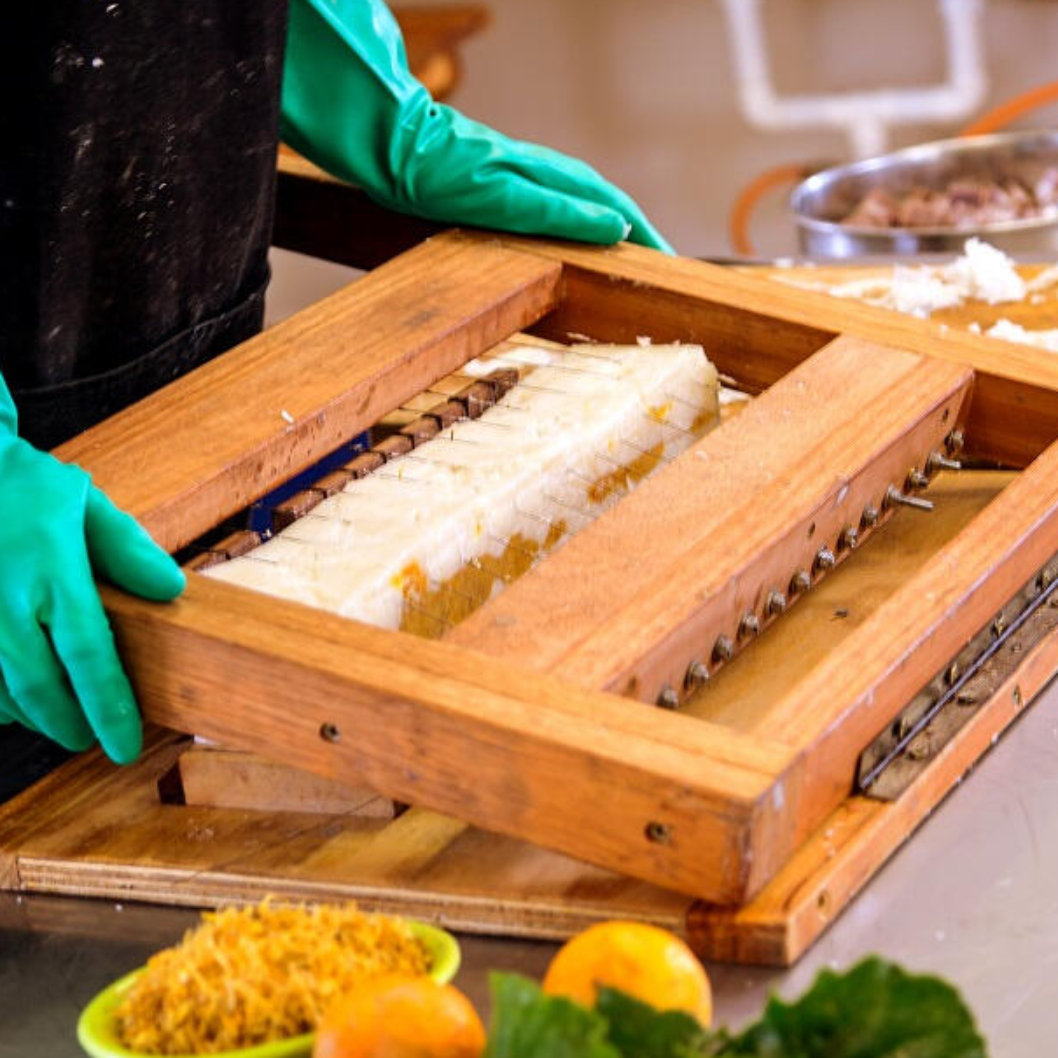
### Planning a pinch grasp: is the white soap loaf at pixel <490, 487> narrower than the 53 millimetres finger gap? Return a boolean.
false

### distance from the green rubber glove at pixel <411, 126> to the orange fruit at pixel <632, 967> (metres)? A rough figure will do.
Close to 0.79 metres.

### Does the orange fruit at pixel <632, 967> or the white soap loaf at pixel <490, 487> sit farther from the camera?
Farther: the white soap loaf

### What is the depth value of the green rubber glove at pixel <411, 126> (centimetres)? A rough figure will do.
198 centimetres.

